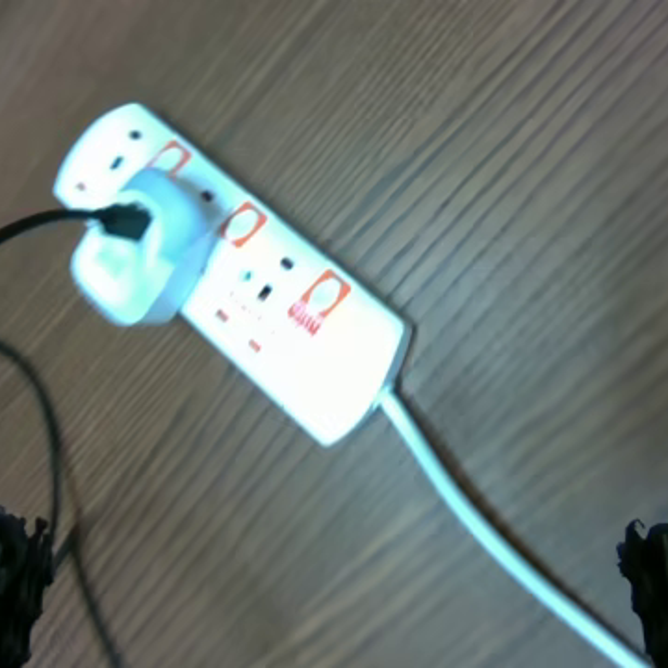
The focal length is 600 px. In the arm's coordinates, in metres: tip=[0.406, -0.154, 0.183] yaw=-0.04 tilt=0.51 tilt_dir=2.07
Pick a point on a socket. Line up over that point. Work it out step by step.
Socket: at (286, 314)
Spot straight below the gripper: (466, 409)
Offset right in the image ≈ -0.081 m
Offset up in the image ≈ 0.044 m
Image right, in the arm's axes = (cos(yaw), sin(yaw)) = (cos(-0.04), sin(-0.04)) = (0.999, -0.040)
Image up, in the arm's axes = (-sin(yaw), cos(yaw)) = (0.040, 0.999)
Move = offset right × image right + offset up × image up = -0.081 × (0.999, -0.040) + 0.044 × (0.040, 0.999) = (-0.079, 0.047) m
Goal = tip + move = (0.406, -0.154) + (-0.079, 0.047) = (0.327, -0.107) m
Distance to move = √((-0.079)² + 0.047²) = 0.092 m
Lined up before the move (within 0.02 m)? 0.092 ≥ 0.02, so no
